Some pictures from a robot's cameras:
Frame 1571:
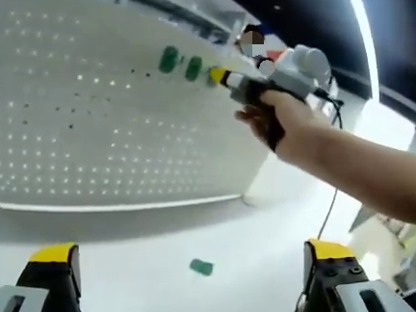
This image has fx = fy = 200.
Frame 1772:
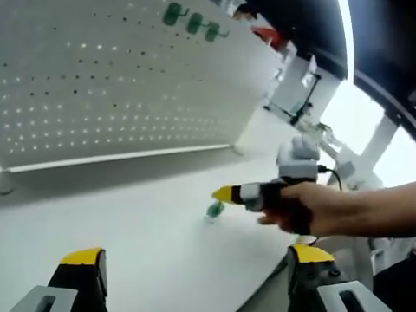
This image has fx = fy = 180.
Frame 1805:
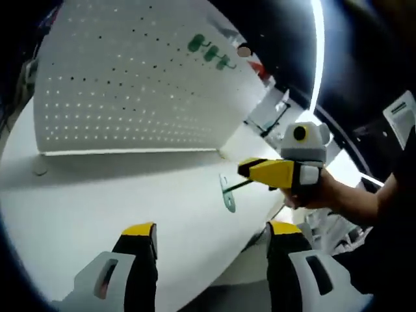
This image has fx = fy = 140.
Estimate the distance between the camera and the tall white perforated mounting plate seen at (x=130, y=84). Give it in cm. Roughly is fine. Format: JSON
{"estimate_cm": 20}
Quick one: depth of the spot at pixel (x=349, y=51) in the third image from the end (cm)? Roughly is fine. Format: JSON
{"estimate_cm": 298}
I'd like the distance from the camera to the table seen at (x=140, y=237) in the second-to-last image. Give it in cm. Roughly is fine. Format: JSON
{"estimate_cm": 26}
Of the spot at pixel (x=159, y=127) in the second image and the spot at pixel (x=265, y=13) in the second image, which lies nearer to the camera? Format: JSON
{"estimate": "spot at pixel (x=159, y=127) in the second image"}
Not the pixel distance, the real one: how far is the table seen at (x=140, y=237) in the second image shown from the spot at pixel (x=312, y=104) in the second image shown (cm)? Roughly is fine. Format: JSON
{"estimate_cm": 560}
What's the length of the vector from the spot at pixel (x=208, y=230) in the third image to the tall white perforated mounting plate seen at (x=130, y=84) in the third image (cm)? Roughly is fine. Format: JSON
{"estimate_cm": 36}
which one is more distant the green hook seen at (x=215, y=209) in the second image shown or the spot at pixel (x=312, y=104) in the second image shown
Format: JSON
{"estimate": "spot at pixel (x=312, y=104) in the second image shown"}
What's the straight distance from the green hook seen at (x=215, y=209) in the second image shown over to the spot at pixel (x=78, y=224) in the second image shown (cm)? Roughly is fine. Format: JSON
{"estimate_cm": 24}
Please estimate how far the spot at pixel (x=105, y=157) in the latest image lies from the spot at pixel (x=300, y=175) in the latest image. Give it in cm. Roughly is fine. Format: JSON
{"estimate_cm": 38}
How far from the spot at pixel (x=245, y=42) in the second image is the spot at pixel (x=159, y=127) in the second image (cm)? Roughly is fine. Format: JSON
{"estimate_cm": 30}
